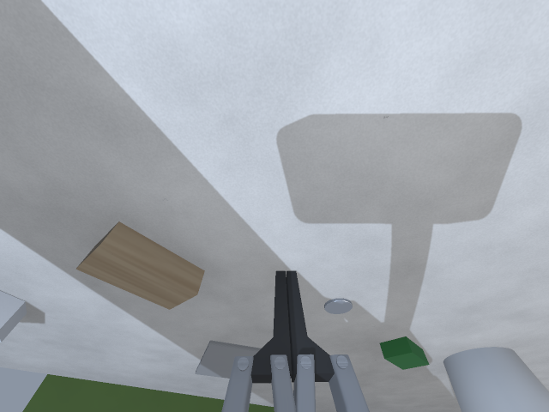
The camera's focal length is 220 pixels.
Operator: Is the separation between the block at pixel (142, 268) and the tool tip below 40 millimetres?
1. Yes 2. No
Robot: 2
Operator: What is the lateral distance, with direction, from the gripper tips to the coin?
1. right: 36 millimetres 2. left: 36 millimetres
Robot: 1
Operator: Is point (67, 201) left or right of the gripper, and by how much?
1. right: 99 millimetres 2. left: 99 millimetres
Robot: 2
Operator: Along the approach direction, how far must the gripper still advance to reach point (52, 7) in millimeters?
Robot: 5 millimetres
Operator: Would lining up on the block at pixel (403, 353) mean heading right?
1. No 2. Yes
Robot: 2
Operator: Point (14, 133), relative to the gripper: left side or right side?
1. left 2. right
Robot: 1
